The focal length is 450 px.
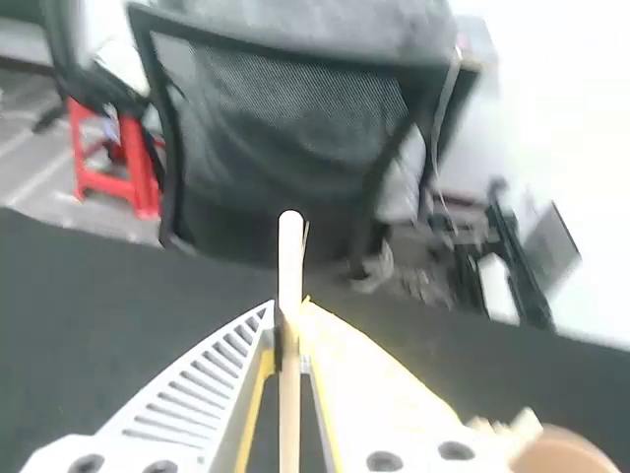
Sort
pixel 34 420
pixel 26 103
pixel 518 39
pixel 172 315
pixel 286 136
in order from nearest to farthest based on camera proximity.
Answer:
pixel 34 420 → pixel 172 315 → pixel 286 136 → pixel 518 39 → pixel 26 103

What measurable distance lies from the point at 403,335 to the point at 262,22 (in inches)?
17.76

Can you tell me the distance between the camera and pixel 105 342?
468 millimetres

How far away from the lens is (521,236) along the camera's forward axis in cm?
143.0

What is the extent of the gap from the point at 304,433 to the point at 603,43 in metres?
1.25

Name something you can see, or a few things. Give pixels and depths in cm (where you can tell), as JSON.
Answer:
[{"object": "red stool", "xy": [132, 166]}, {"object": "office chair", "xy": [295, 128], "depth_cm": 69.1}]

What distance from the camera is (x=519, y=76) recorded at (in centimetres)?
135.1

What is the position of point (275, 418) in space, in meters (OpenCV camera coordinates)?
(-0.028, 0.181, 0.434)

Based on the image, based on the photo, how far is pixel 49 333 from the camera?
466 millimetres

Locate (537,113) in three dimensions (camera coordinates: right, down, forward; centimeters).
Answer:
(70.4, -35.3, 135.5)

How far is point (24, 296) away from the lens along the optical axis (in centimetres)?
49.4

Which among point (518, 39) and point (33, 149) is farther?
point (33, 149)

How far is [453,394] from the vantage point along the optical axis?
0.48 m

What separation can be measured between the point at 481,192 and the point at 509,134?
238mm

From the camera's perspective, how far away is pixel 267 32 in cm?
60.5

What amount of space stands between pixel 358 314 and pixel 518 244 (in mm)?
1061

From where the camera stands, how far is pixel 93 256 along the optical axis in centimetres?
55.0

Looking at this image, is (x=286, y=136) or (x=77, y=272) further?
(x=286, y=136)
